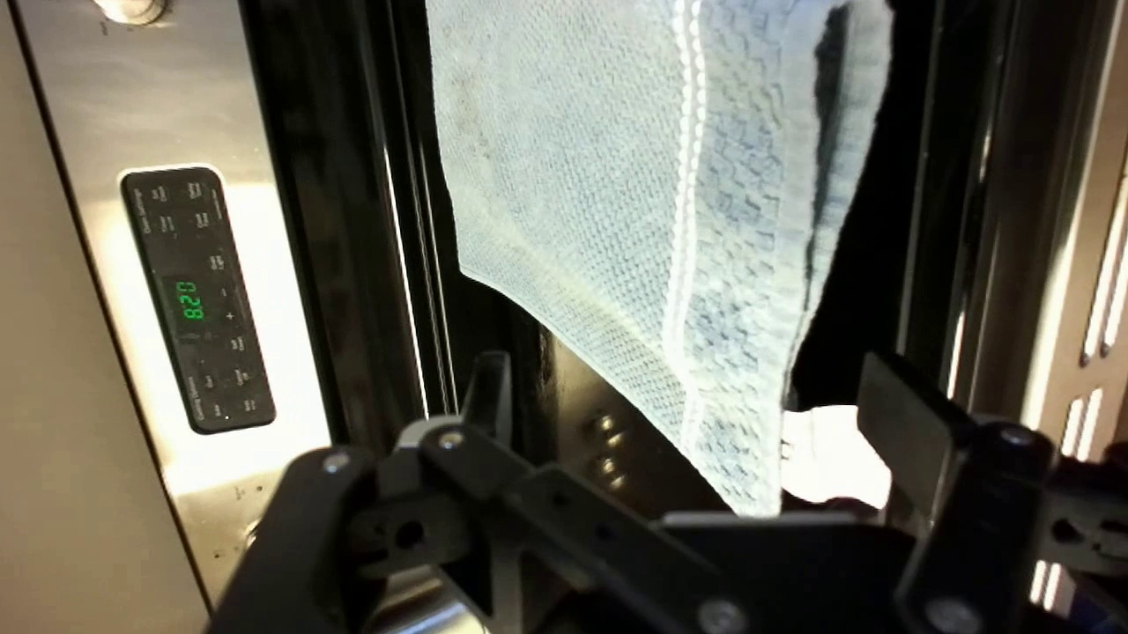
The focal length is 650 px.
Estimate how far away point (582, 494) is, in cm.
9.3
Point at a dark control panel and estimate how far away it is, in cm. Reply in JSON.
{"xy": [207, 265], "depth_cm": 56.9}
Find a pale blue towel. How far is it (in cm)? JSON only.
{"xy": [599, 184], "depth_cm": 29.6}
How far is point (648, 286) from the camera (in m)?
0.273
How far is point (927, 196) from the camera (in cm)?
18.8
